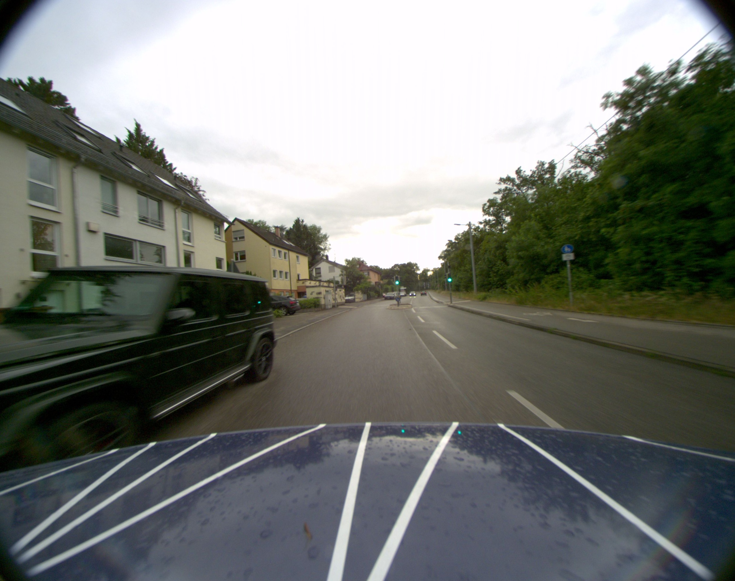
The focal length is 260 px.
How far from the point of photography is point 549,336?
801cm

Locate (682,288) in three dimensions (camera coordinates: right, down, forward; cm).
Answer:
(1049, -15, 862)

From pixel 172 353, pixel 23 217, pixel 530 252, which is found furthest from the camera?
pixel 530 252

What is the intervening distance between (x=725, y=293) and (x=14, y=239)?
23.5 metres

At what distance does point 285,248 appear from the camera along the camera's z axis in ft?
112

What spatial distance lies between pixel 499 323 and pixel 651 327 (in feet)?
15.4

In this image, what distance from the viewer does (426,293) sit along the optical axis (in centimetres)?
7580

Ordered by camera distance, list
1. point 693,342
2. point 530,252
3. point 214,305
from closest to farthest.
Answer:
point 214,305 → point 693,342 → point 530,252

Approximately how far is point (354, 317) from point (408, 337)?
900cm

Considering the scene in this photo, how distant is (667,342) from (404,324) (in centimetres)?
848

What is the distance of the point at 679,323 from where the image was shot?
7546 mm

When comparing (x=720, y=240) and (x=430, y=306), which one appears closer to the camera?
(x=720, y=240)

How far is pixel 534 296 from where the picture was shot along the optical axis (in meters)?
15.1

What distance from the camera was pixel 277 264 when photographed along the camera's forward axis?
1261 inches

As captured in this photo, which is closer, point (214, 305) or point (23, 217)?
point (214, 305)

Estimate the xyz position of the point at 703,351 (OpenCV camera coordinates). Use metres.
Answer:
(6.68, 1.17, 5.14)

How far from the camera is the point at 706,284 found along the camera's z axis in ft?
27.0

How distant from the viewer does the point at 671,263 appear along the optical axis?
8713mm

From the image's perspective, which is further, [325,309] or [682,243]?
[325,309]

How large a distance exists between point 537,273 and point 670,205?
8358mm

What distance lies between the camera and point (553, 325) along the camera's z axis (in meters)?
9.20

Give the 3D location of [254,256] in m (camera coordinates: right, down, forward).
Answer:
(-13.89, -4.51, 31.34)

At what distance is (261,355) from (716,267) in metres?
13.3
